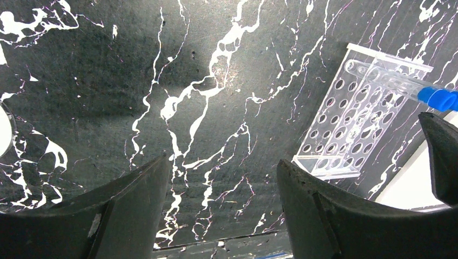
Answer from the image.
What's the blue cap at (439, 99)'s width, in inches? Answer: 0.5 inches
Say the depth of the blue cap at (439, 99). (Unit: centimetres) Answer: 15.0 centimetres
